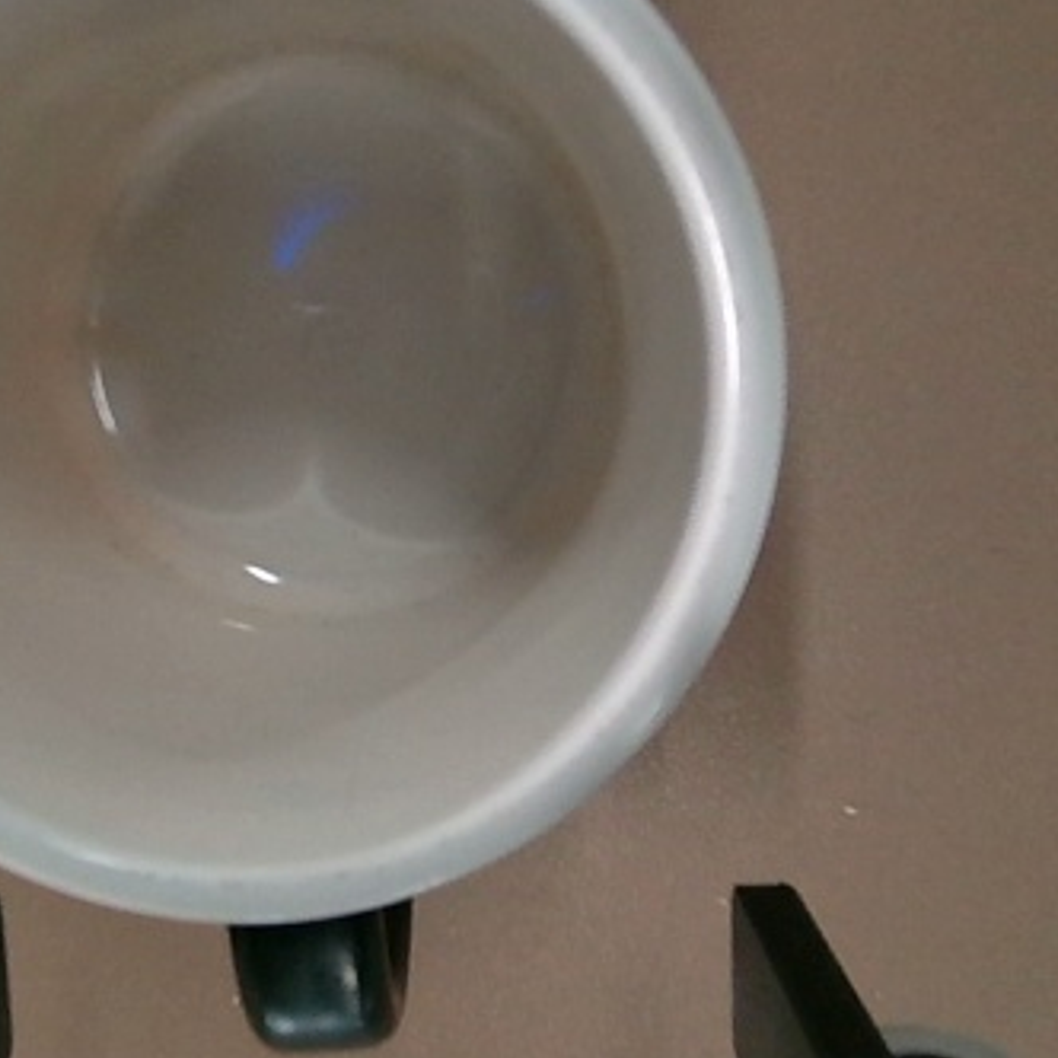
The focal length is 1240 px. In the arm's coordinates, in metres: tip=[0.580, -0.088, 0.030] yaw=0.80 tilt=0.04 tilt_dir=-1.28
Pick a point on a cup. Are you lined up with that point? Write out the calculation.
Cup: at (231, 333)
Spot straight below the gripper: (372, 906)
Offset right in the picture ~ -0.024 m
Offset up in the picture ~ 0.075 m
Picture right, in the arm's axes = (cos(yaw), sin(yaw)) = (cos(0.80), sin(0.80)) = (0.697, 0.717)
Picture up, in the arm's axes = (-sin(yaw), cos(yaw)) = (-0.717, 0.697)
Move = offset right * picture right + offset up * picture up = -0.024 * (0.697, 0.717) + 0.075 * (-0.717, 0.697) = (-0.071, 0.035) m
Target = tip + move = (0.580, -0.088) + (-0.071, 0.035) = (0.509, -0.053) m
Length of the move = sqrt((-0.071)**2 + 0.035**2) = 0.079 m
Lined up (within 0.02 m)? 0.079 >= 0.02, so no
